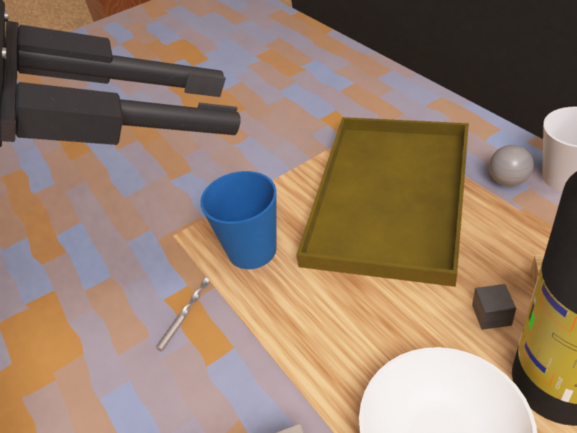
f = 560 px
**Which lies at a shorter distance from the camera: the tray at 389,201 or the spot at 490,422?**
The spot at 490,422.

**Estimate the camera's range to the ball at 511,165.**
69.3cm.

**How far into the scene is the cup at 241,204, counting from the camera?**
69.5cm.

**What distance separates the spot at 383,246 from the camera?**
67.7cm.

**distance camera the spot at 490,62**
104.9cm.

**Is the spot at 393,228 in front of the spot at 90,119, as seen from the camera?**
No.

